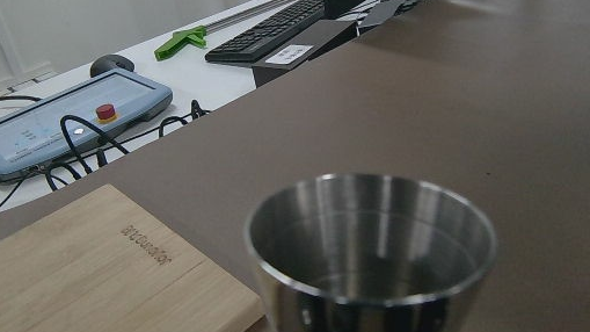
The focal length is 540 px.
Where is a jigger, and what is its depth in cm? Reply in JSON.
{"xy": [372, 265], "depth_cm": 16.4}
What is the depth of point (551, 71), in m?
0.634
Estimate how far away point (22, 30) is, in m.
2.283
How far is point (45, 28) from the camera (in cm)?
234.9
